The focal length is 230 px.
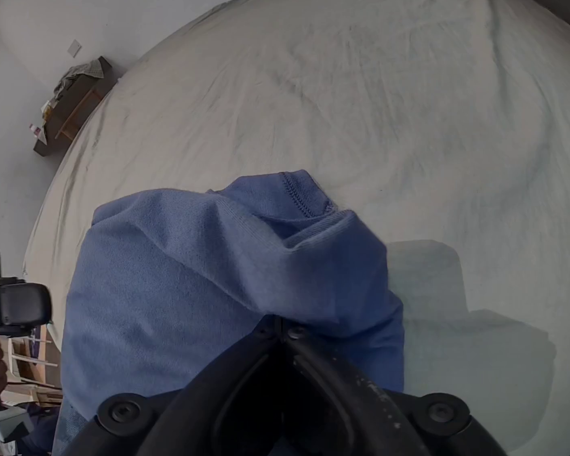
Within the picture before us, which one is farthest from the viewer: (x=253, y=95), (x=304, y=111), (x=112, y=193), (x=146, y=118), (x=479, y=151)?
(x=146, y=118)

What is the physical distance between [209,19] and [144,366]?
3.672 ft

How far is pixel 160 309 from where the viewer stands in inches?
5.37

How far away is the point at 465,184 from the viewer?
0.349 feet

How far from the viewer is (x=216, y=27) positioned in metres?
0.503

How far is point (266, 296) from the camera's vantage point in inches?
4.03

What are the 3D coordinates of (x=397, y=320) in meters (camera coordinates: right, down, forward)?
(0.054, 0.046, 0.098)

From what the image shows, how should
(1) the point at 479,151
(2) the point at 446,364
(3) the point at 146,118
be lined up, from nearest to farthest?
(2) the point at 446,364 < (1) the point at 479,151 < (3) the point at 146,118

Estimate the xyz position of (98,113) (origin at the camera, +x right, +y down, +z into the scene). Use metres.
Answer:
(-0.852, -0.506, 0.725)

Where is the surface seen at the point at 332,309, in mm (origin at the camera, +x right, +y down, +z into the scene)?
(21, 36, 95)

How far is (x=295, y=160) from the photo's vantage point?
16.0 cm

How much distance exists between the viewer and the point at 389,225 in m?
0.118

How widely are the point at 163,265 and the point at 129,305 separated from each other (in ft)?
0.154

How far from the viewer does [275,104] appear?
19.8cm

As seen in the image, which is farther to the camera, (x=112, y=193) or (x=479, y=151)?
(x=112, y=193)

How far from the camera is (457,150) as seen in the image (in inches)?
4.53

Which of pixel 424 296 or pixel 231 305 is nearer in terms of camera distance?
pixel 424 296

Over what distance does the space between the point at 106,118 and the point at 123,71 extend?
121.9cm

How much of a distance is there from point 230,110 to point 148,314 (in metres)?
0.210

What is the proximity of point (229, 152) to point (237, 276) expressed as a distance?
0.123 metres

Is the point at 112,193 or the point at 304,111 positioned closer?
the point at 304,111

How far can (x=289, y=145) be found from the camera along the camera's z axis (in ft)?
0.552

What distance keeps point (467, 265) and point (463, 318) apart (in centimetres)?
2.7
